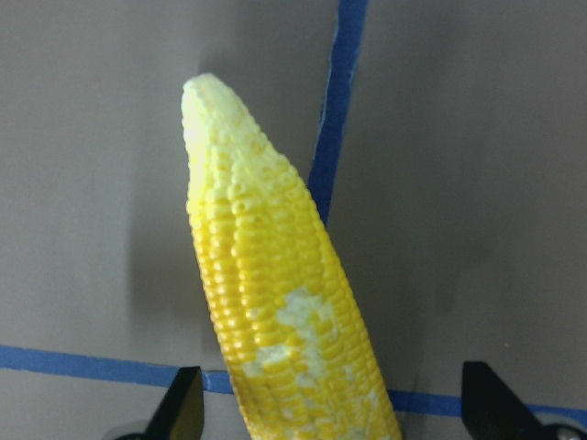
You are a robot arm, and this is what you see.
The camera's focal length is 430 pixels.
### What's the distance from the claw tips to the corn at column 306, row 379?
It measures 3.3 centimetres.

